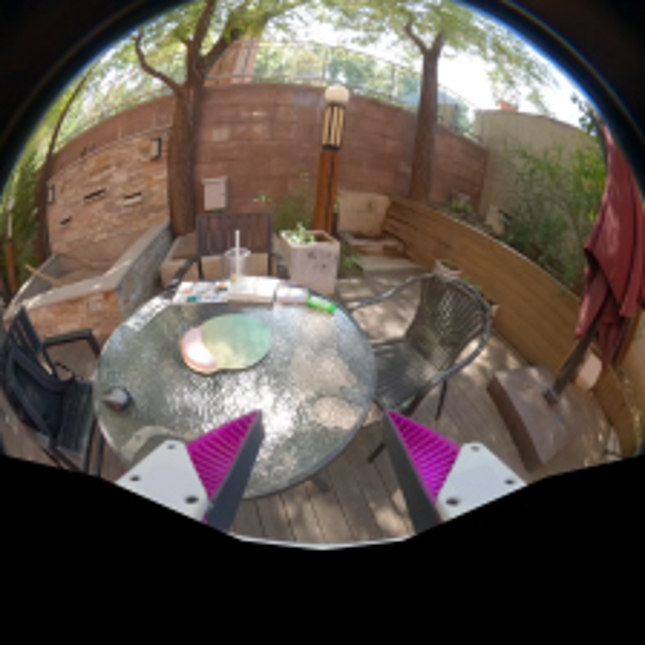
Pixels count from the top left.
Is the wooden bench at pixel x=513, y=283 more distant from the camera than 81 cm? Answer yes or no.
Yes
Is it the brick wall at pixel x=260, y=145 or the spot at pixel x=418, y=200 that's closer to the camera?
The brick wall at pixel x=260, y=145
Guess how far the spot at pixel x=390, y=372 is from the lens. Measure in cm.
109 cm
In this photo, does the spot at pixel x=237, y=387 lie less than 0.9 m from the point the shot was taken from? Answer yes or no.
Yes
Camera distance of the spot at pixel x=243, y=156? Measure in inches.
110 in
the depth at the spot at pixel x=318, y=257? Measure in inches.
82 in
